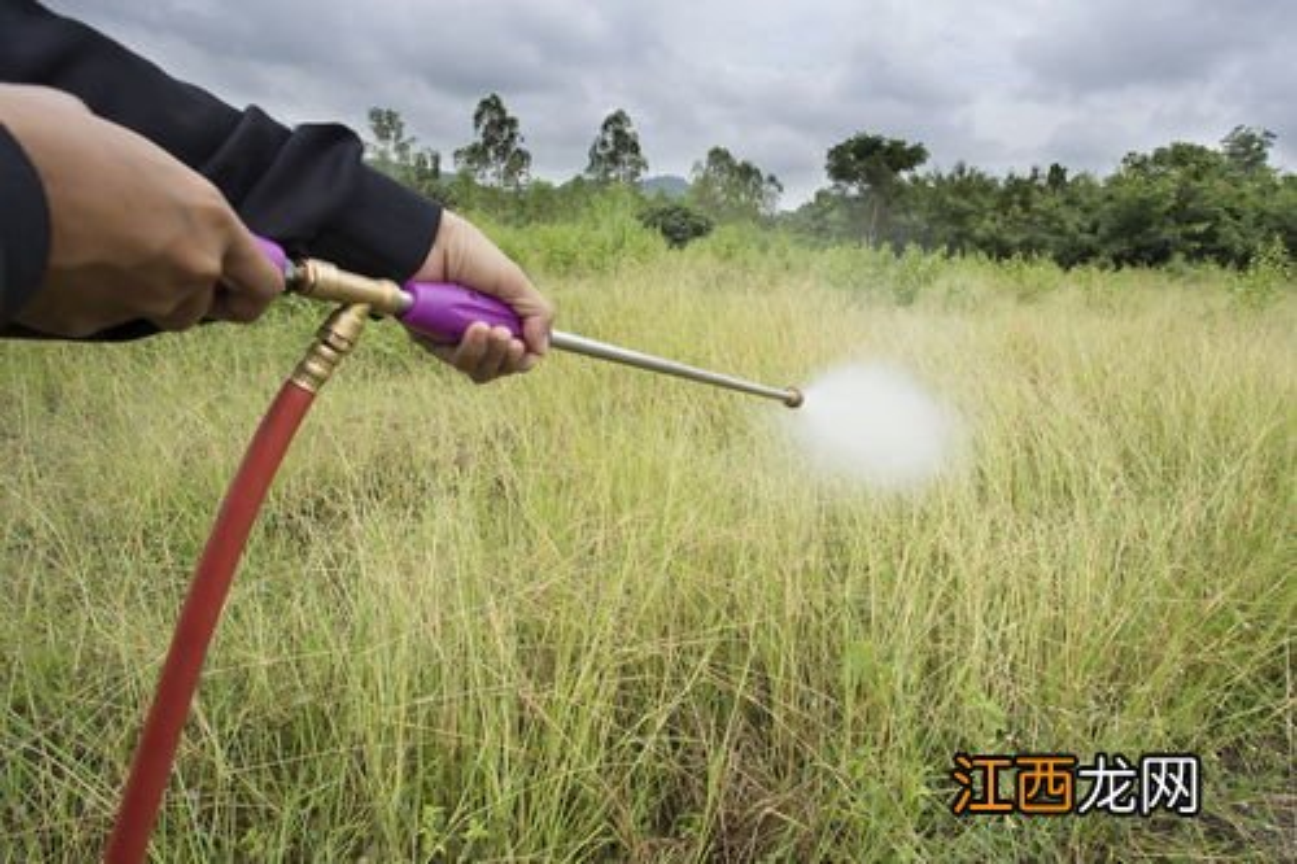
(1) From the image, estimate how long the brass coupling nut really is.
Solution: around 62 mm
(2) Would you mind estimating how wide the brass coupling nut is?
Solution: around 20 mm
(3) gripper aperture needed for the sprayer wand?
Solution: around 38 mm
